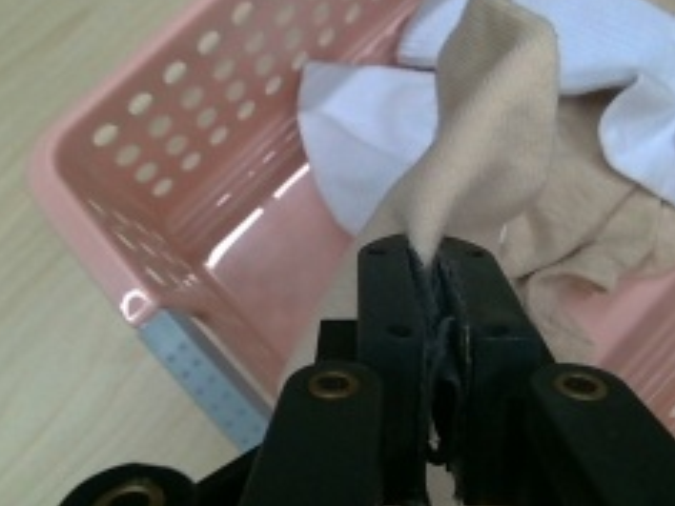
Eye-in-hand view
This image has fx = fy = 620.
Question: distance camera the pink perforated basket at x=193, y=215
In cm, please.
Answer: 26.1 centimeters

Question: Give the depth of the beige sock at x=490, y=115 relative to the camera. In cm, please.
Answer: 12.9 centimeters

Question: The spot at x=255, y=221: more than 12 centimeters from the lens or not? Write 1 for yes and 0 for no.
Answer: 1

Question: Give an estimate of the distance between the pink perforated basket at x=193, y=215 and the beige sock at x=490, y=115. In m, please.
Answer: 0.162 meters

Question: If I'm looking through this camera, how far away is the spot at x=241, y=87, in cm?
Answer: 23.8 centimeters

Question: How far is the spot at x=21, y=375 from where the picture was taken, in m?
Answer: 0.258 meters

